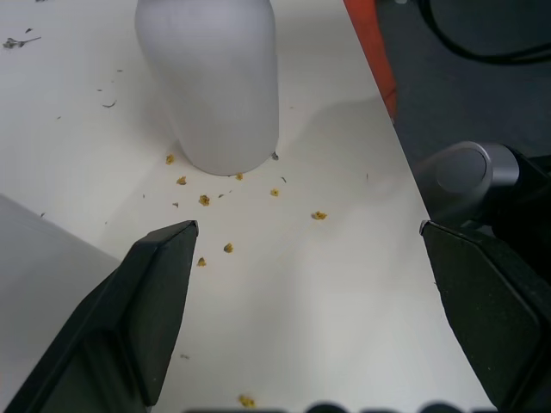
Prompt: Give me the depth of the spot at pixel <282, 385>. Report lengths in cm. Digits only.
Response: 17.4

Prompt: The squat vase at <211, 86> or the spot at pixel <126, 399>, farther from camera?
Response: squat vase at <211, 86>

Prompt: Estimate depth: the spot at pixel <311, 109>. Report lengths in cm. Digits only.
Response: 27.4

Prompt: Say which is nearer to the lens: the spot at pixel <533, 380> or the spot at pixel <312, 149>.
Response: spot at pixel <533, 380>

